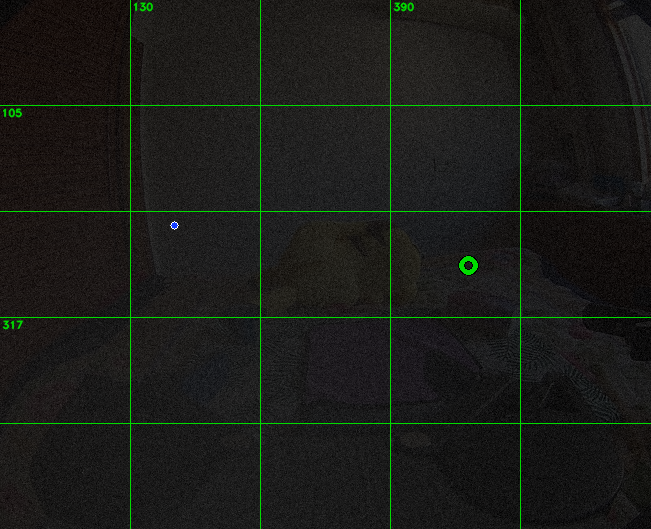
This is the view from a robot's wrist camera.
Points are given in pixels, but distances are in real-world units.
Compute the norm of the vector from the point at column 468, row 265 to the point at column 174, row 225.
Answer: 163.4 centimetres
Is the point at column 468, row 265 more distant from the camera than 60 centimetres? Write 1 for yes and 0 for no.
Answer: 1
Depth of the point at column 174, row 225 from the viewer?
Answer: 168.1 centimetres
